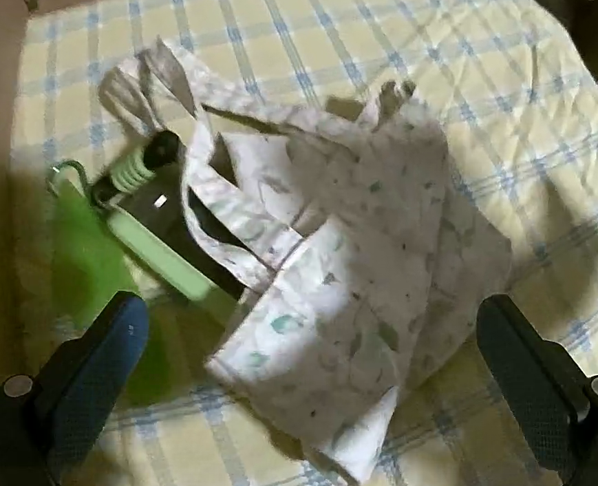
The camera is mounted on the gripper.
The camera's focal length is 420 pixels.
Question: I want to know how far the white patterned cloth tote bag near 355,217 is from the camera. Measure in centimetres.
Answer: about 17.0 centimetres

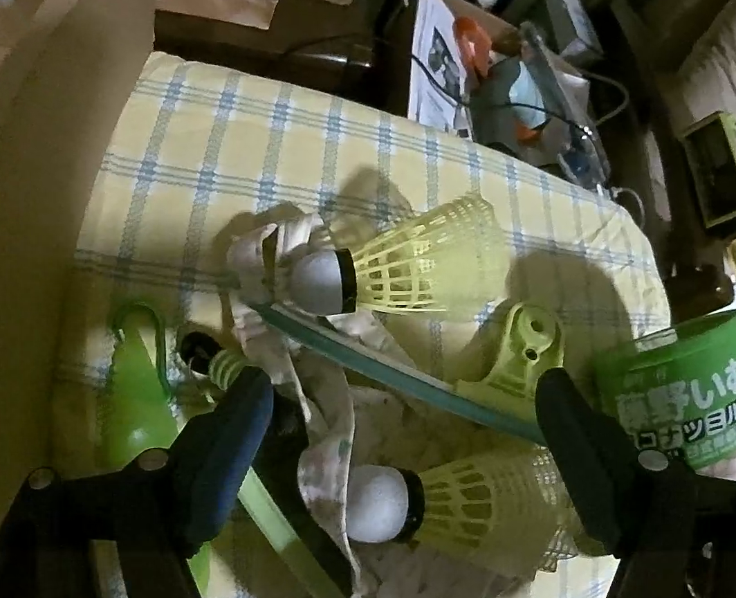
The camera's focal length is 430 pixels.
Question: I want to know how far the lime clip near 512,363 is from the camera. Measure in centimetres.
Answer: about 20.4 centimetres

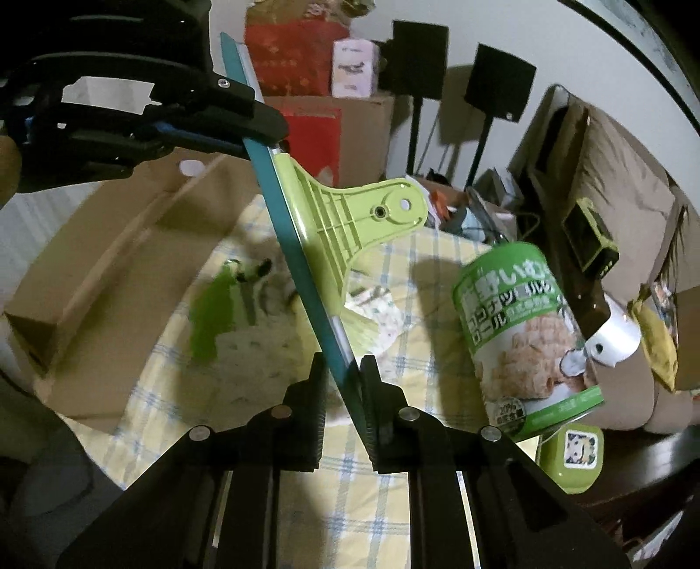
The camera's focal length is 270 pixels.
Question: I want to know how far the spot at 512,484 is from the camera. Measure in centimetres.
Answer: about 4.1 centimetres

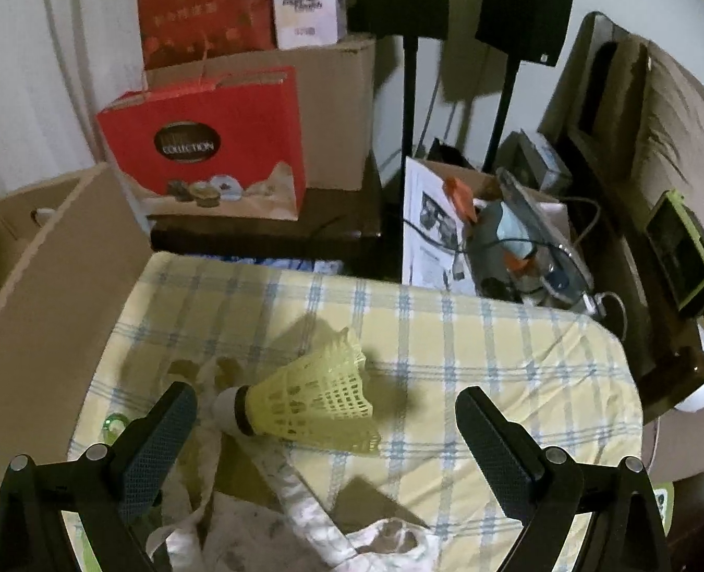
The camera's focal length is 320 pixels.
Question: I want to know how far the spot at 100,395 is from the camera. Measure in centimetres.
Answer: about 15.3 centimetres

